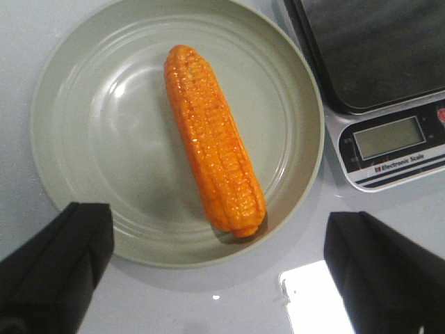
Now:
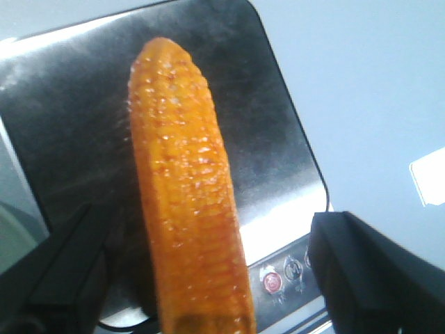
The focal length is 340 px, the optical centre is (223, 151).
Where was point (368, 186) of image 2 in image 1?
out of view
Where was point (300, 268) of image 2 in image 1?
out of view
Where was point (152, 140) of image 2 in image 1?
moved
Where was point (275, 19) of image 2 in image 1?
out of view
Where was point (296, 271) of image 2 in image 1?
out of view
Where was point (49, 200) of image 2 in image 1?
[317, 29]
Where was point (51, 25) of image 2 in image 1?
out of view
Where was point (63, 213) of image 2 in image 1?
[324, 37]
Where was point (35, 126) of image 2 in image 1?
out of view
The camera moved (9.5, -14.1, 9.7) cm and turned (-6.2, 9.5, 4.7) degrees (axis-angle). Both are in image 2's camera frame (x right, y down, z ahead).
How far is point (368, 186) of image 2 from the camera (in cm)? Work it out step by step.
Match in image 1: out of view, so can't triangulate
Depth by eye ≈ 24.3 cm
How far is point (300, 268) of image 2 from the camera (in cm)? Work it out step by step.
Match in image 1: out of view, so can't triangulate
Depth by eye ≈ 19.5 cm
